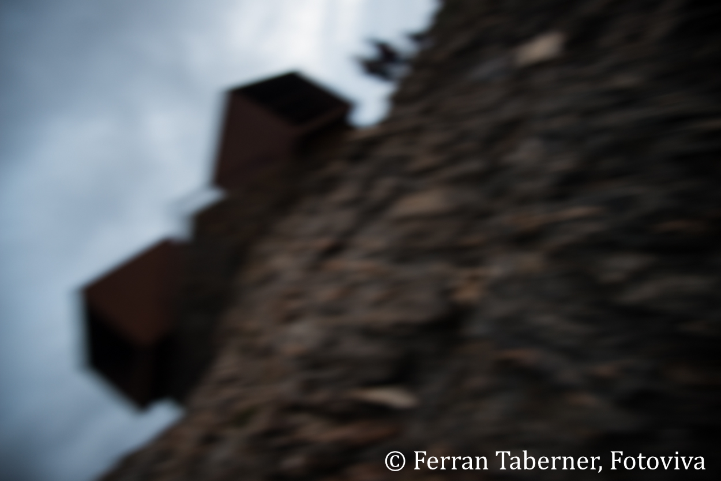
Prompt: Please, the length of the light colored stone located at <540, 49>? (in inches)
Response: Maybe 12.6in.

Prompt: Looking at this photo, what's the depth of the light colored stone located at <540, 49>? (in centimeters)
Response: Looks like 267.3cm.

